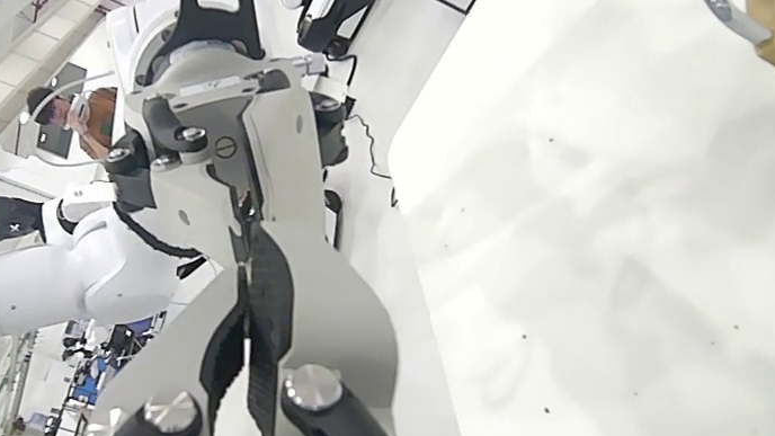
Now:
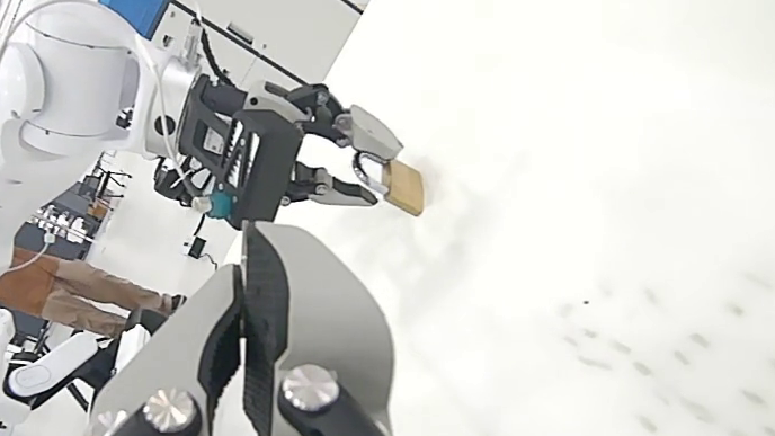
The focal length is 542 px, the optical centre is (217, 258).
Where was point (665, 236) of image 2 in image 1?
out of view
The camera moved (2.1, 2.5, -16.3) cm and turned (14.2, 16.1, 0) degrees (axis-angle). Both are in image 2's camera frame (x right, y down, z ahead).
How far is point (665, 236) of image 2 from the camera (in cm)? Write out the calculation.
In image 1: out of view, so can't triangulate
Depth ≈ 23.8 cm
